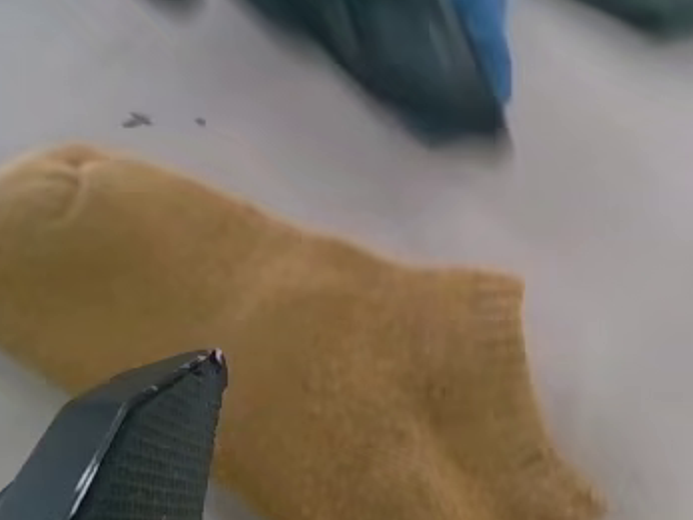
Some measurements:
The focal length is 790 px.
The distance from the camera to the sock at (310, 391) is 7 inches.
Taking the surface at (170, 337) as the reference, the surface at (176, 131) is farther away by 2 inches.
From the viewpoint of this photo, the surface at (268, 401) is 7 inches away.
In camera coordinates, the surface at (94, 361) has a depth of 8 inches.
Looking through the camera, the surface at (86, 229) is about 8 inches away.
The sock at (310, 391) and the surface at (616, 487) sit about 3 inches from each other.
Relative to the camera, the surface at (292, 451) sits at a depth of 7 inches.
